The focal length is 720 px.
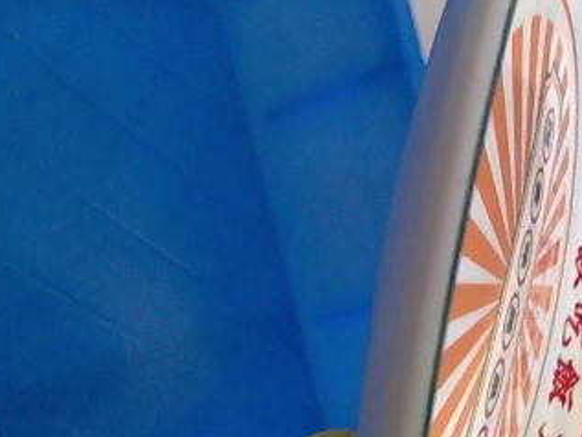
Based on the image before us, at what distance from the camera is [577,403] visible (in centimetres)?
18.9

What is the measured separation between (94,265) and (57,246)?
0.015 m

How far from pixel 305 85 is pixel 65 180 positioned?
0.340 feet

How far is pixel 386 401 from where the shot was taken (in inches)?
2.42

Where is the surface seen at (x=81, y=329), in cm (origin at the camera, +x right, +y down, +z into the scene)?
(-7.4, 3.9, 26.5)

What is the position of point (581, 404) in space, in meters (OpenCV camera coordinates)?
(0.079, 0.051, 0.190)

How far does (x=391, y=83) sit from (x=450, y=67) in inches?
8.62

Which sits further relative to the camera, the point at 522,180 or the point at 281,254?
the point at 281,254

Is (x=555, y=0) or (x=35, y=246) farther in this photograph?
(x=35, y=246)

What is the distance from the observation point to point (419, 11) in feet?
1.516

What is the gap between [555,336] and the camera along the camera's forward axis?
176 mm

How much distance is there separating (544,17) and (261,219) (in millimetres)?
216

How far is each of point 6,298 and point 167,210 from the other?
0.073m

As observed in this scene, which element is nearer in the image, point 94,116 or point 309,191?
point 94,116

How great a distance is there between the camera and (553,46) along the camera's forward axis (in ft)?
0.442

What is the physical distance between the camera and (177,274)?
296mm

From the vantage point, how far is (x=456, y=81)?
0.063 m

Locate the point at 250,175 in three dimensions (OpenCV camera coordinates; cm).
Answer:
(-1.8, -2.0, 33.2)

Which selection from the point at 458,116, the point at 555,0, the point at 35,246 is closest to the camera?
the point at 458,116

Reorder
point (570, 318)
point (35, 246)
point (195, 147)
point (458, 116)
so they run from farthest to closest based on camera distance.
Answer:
point (195, 147) > point (35, 246) > point (570, 318) > point (458, 116)

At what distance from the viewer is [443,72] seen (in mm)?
65

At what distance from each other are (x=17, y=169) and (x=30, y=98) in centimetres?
2.8

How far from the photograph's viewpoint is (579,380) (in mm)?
189
